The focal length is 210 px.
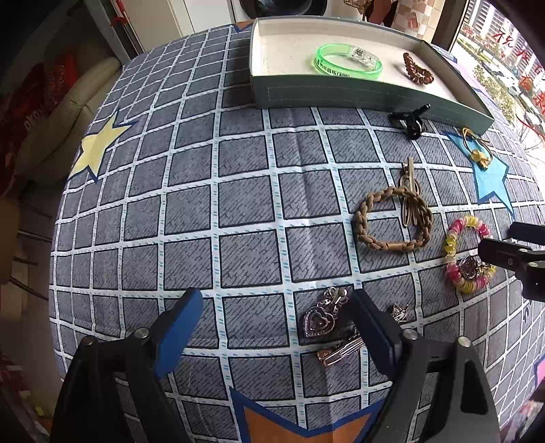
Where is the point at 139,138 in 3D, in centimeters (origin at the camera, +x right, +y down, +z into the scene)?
(-14.0, -9.8, 16.9)

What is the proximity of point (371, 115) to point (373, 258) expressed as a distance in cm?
13.0

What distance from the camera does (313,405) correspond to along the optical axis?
0.325 feet

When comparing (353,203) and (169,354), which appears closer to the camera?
(169,354)

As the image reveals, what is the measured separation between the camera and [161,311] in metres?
0.121

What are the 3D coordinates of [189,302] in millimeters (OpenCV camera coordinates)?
(-41, 33, 92)

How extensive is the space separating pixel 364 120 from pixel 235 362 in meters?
0.210

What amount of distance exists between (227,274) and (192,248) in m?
0.031

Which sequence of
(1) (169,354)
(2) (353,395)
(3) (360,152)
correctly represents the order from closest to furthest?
(1) (169,354), (2) (353,395), (3) (360,152)

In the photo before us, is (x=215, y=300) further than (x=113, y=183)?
No

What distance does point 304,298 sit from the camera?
0.391 feet

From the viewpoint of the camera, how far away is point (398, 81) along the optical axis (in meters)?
0.166

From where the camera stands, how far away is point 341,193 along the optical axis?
0.443 feet

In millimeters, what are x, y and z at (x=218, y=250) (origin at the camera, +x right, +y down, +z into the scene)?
(-36, 11, 131)

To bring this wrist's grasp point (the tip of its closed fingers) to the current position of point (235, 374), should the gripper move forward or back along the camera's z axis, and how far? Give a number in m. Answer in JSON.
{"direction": "back", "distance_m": 0.023}

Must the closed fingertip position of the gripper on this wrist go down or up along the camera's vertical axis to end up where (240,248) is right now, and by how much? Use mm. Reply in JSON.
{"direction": "up", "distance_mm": 25}

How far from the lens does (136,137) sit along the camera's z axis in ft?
0.560

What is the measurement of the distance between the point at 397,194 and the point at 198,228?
0.457 feet

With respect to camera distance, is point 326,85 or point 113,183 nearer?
point 326,85

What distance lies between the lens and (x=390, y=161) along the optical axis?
14.1cm

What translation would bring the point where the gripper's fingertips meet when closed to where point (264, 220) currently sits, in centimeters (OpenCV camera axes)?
(-0.6, -4.2, 0.3)

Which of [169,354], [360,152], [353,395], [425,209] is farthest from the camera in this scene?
[360,152]

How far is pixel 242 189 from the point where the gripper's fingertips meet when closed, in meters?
0.069

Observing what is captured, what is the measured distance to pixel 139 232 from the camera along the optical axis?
0.457 feet

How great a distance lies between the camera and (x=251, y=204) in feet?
0.452

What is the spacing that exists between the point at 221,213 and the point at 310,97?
0.121 meters

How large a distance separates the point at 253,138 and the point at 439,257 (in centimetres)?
16.8
